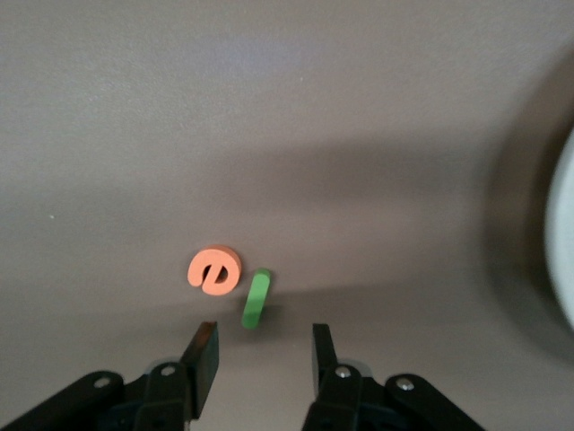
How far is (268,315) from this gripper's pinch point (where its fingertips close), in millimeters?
27

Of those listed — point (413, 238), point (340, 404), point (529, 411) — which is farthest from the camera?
point (529, 411)

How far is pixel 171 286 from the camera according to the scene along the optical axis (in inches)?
7.38

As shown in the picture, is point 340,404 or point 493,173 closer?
point 340,404

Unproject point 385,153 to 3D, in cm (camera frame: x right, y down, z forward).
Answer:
(4.6, -3.0, 16.8)

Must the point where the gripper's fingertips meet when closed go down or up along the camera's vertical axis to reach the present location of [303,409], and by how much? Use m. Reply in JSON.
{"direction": "down", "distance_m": 0.055}

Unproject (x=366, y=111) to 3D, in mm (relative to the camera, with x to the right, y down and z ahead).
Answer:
(36, -50, 164)

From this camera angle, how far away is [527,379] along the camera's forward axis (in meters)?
0.197

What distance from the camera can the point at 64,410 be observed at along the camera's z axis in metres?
0.097

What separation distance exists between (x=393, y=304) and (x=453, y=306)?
1.28 inches

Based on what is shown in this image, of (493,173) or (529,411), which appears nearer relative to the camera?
(493,173)

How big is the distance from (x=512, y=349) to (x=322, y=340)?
0.413 feet

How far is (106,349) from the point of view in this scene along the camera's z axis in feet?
0.648

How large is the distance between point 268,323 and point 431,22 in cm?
16.8

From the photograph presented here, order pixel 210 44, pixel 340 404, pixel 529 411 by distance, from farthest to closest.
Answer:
pixel 529 411
pixel 210 44
pixel 340 404

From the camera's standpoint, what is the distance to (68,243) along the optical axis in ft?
0.598

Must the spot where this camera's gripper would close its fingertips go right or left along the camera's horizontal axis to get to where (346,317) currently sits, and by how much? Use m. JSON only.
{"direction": "right", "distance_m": 0.042}

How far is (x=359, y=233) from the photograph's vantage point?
178 mm

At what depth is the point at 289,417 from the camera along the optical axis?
20.7cm

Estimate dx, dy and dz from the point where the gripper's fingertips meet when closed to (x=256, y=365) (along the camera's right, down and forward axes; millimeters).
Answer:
(-8, 25, 35)

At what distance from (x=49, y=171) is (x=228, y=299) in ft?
0.367

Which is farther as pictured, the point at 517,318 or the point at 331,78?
the point at 517,318

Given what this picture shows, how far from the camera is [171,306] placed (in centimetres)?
19.0

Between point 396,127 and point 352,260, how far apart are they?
70 millimetres

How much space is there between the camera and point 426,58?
15.8 centimetres

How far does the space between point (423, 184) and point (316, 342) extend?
0.304ft

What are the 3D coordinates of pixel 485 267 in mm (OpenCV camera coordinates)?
(103, 26, 180)
